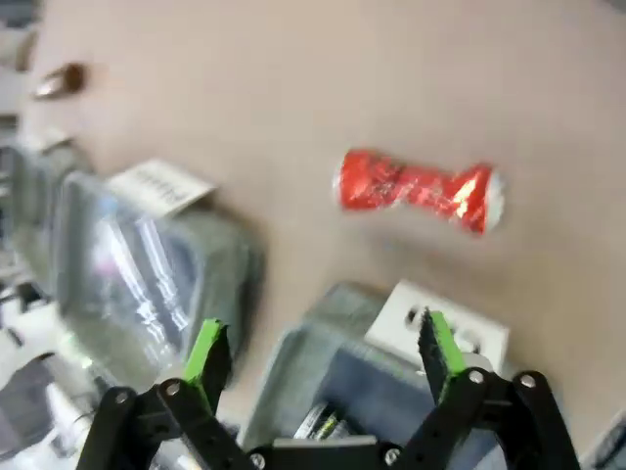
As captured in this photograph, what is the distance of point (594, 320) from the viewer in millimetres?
242

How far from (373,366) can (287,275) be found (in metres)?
0.128

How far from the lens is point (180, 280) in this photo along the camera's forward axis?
433 mm

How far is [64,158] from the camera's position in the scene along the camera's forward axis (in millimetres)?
465

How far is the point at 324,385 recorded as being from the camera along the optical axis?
0.364 meters

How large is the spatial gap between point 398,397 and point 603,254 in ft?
0.787

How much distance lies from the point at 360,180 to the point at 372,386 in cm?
21.0

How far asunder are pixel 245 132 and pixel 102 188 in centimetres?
18.6

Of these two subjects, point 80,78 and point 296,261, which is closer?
point 296,261

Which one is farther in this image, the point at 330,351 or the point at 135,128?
the point at 135,128

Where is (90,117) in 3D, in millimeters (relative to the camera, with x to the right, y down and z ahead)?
(-375, -208, 491)

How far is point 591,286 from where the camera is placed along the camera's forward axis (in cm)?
24.0

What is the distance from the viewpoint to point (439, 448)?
68mm

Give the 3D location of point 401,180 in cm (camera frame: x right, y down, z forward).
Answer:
(6.5, -4.5, 25.5)

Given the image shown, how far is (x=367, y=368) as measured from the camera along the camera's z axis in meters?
0.339

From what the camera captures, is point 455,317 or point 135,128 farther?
point 135,128

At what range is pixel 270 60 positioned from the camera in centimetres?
33.3

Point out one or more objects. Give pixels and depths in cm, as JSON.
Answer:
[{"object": "red can", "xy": [422, 191], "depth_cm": 25.0}]
